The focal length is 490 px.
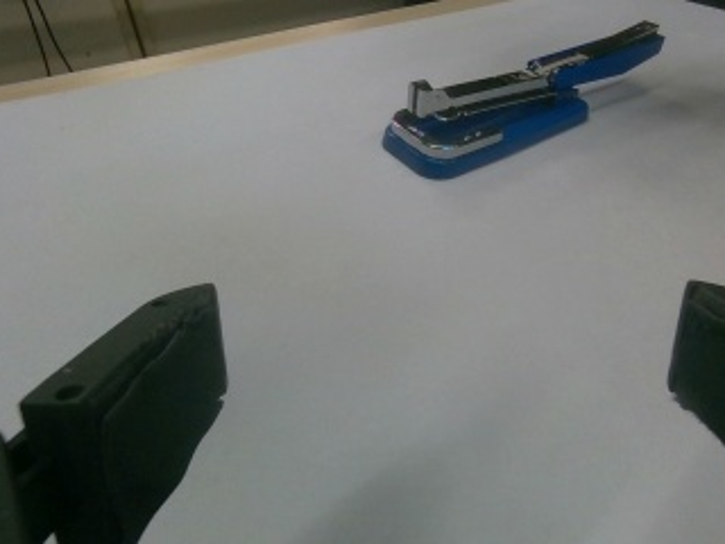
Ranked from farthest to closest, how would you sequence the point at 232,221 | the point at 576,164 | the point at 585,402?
the point at 576,164
the point at 232,221
the point at 585,402

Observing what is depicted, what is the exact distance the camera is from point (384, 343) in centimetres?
18.4

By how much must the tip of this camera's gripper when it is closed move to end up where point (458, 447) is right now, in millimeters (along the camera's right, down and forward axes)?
(13, 48, 41)

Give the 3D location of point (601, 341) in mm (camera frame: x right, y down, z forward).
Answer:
(91, 26, 182)

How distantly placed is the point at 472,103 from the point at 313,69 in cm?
15.7

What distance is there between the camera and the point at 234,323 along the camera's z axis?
19.3 cm

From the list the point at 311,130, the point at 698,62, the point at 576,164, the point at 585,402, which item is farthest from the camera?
the point at 698,62

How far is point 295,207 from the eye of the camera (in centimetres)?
24.7

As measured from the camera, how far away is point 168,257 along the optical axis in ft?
0.728

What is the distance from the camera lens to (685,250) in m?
0.218

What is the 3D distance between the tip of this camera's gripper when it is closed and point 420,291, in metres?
0.091

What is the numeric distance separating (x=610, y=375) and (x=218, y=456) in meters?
0.136

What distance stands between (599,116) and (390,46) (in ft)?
0.606

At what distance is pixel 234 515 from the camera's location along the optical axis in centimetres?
14.1

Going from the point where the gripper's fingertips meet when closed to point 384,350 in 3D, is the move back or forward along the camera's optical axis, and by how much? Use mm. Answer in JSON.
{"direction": "forward", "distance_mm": 69}

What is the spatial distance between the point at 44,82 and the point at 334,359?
392mm

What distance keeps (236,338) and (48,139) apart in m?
0.204

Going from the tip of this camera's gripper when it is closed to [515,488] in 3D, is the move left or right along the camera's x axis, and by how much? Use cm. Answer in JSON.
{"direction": "right", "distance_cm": 2.8}

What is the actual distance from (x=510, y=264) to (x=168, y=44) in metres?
1.454

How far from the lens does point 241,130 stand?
0.307 m

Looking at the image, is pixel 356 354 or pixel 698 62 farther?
pixel 698 62

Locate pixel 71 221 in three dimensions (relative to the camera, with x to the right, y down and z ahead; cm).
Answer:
(-13.8, -2.4, 24.3)

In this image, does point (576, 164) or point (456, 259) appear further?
point (576, 164)

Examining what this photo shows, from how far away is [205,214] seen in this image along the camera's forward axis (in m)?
0.244

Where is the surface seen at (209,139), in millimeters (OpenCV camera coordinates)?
(-90, -79, 299)

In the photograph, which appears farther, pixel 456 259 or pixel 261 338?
pixel 456 259

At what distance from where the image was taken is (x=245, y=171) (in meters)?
0.272
